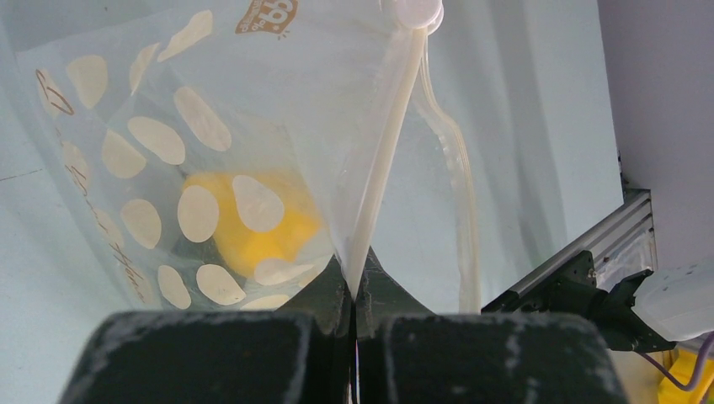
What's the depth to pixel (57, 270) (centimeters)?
24.9 centimeters

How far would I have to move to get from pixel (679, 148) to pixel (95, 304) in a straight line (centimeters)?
80.8 centimeters

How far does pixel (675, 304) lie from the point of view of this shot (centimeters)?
35.2 centimeters

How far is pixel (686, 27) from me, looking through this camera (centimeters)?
52.6 centimeters

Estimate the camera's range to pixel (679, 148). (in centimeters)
59.1 centimeters

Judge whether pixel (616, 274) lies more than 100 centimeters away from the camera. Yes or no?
No

